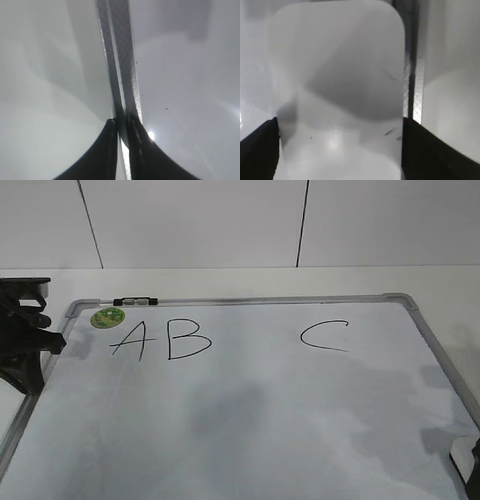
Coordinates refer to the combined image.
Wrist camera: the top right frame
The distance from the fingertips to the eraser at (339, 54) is 0.044 metres.
